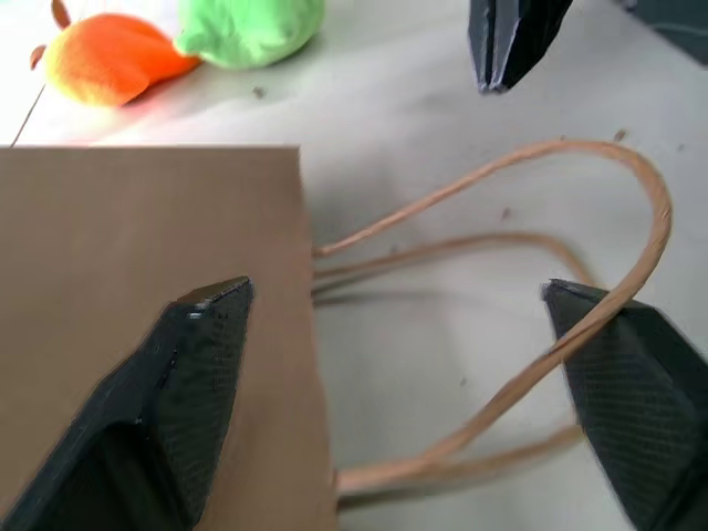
which one is more distant the surface at <404, 513> or the surface at <470, 237>
=> The surface at <470, 237>.
If I'm looking through this camera, how far away is the surface at <518, 460>, in inches?
=> Roughly 4.4 in.
Would you say the surface at <624, 124> sits under 3.3 in away from the camera? (Y/N)
=> N.
